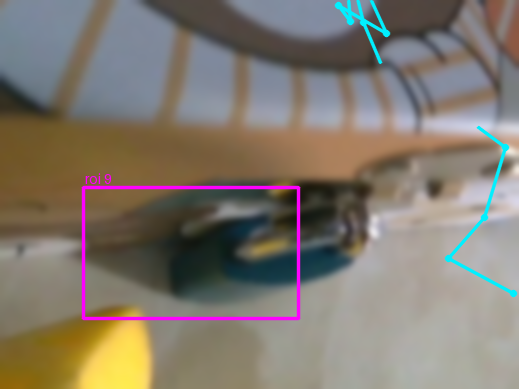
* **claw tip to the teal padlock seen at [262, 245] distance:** 2 cm
